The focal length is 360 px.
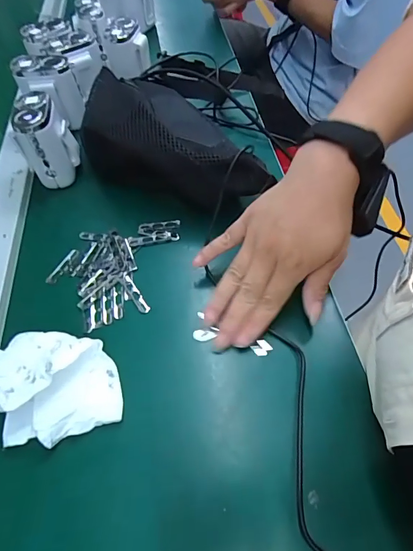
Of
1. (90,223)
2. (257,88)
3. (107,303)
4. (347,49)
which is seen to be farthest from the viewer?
(347,49)

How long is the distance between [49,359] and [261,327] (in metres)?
0.166

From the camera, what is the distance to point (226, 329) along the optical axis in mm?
307

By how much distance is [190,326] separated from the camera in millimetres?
324

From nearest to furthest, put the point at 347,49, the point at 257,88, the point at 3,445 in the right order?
the point at 3,445 → the point at 257,88 → the point at 347,49

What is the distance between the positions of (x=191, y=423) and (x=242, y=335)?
0.078m

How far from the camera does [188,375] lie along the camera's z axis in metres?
0.302

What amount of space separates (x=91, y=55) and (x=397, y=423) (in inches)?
21.14

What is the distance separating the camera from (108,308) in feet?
1.126

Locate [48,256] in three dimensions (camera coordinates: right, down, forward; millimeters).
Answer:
(-173, -21, 421)

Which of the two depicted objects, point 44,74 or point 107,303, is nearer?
point 107,303

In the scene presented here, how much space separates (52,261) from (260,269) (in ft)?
0.808

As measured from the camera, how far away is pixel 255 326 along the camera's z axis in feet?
0.996

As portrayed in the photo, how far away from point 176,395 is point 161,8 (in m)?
0.813

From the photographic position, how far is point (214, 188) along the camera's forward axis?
357 mm

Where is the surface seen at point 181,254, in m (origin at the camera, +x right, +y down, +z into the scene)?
(-0.023, -0.021, 0.371)

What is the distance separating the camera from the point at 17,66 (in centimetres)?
44.4

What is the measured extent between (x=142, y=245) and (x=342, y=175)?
0.686 ft

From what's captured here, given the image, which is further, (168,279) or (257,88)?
(257,88)

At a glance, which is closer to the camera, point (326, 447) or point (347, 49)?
point (326, 447)

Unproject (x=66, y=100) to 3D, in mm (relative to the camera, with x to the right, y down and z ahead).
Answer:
(-172, -218, 465)

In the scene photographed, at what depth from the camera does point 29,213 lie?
428 millimetres

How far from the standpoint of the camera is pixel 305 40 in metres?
0.765
